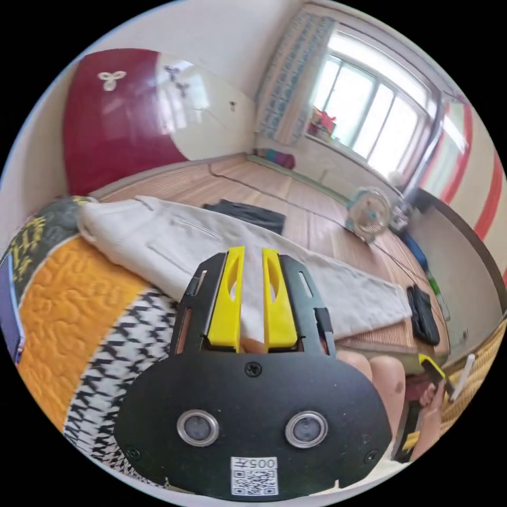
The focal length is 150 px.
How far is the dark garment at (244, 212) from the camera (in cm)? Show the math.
Real size: about 26.6 cm
Edge pixels: (218, 203), (283, 225)
Size in the image = sqrt((283 - 218)^2 + (225 - 203)^2) = 69 px
Distance = focal length * real size / size in the image = 150 * 26.6 / 69 = 57.8 cm
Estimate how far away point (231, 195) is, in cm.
72.2
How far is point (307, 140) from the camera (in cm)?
145.3
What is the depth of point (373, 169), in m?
1.41
